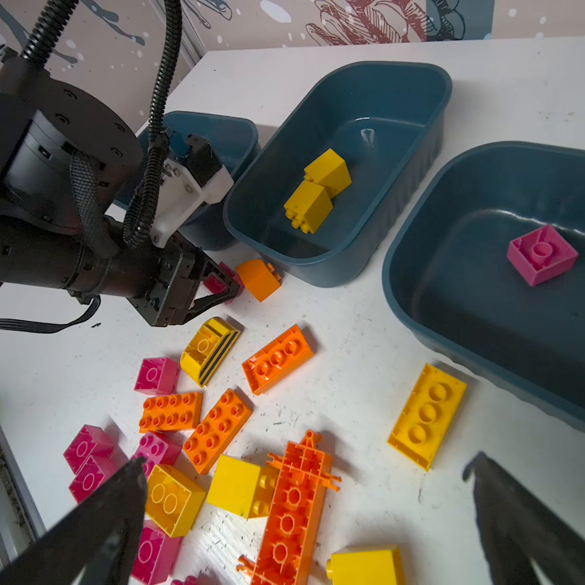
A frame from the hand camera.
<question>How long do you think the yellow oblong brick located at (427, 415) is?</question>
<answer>It measures roughly 6.3 centimetres.</answer>
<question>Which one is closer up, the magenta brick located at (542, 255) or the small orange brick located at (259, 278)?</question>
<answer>I'd say the magenta brick.</answer>
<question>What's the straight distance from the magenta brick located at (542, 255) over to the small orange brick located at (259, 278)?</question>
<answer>Somewhere around 24.5 centimetres.</answer>
